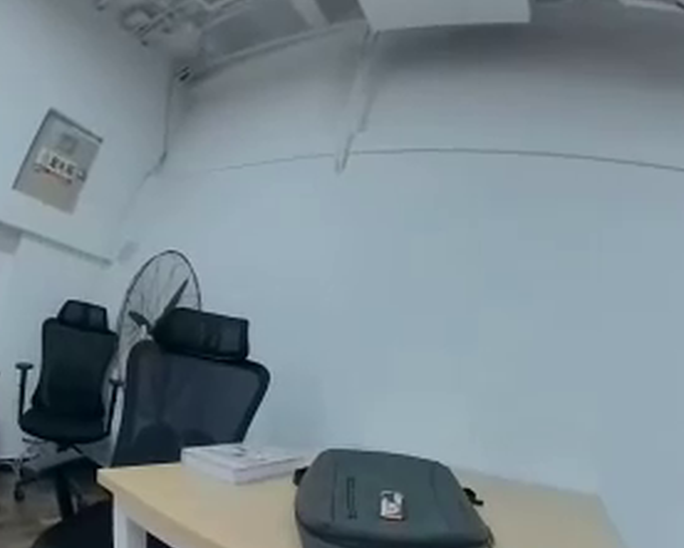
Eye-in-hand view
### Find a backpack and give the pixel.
(387, 509)

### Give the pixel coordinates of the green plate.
No green plate in view, so I can't say.

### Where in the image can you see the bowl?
I can't see the bowl here.

